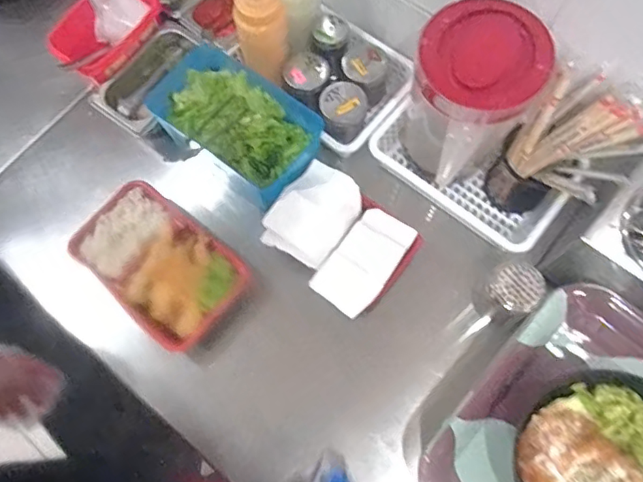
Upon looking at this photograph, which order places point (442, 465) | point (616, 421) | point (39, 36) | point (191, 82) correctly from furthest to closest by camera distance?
point (39, 36) → point (191, 82) → point (442, 465) → point (616, 421)

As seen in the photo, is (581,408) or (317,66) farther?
(317,66)

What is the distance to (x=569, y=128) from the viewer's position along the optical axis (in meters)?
0.617

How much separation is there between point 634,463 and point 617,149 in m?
0.321

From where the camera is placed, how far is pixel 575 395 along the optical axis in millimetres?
536

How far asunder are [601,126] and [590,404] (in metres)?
0.292

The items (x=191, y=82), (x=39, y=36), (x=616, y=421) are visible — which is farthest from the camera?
(x=39, y=36)

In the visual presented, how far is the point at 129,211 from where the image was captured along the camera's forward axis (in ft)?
2.313

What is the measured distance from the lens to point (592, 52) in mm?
567

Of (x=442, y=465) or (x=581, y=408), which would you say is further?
(x=442, y=465)

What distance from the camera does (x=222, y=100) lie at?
2.287 ft

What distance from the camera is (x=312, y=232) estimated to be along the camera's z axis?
0.660 metres

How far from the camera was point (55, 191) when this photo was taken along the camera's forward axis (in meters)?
0.788

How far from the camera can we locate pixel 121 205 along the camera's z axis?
0.706 metres

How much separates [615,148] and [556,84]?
0.312ft

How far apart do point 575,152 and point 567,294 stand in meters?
0.164

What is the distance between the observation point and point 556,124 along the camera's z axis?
630 millimetres

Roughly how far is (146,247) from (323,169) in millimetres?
257

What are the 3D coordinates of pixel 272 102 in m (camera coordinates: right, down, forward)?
(-0.065, -0.181, 0.689)

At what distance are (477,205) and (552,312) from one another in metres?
0.191

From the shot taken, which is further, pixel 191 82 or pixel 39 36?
pixel 39 36

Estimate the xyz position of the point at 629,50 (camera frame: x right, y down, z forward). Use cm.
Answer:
(31.3, -19.5, 55.2)

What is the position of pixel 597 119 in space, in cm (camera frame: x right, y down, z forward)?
(29.7, -13.2, 58.6)
